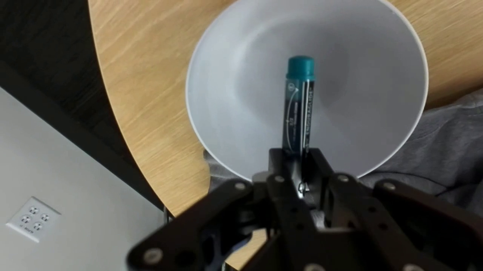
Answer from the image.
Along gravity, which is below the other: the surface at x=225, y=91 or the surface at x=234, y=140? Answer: the surface at x=225, y=91
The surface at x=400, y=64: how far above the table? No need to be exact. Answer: 4 centimetres
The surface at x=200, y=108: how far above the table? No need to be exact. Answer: 6 centimetres
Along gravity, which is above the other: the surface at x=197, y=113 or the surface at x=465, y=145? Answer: the surface at x=197, y=113
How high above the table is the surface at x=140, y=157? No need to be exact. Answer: 0 centimetres
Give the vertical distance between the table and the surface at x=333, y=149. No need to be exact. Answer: 3 centimetres
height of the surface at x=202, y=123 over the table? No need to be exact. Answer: 6 centimetres
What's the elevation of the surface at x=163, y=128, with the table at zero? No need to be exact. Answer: 0 centimetres
